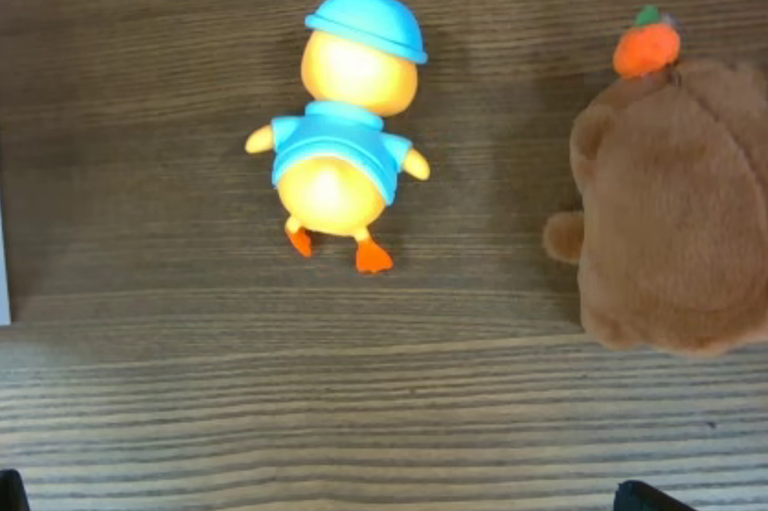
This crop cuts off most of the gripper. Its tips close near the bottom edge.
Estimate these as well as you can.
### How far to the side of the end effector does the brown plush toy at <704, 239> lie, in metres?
0.122 metres to the right.

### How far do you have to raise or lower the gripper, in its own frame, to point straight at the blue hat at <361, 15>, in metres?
0.070 metres up.

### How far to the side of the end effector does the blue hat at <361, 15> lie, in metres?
0.012 metres to the right.

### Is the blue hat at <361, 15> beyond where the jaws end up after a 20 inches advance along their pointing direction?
No.

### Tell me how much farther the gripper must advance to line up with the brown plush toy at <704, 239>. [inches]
4.4 inches.

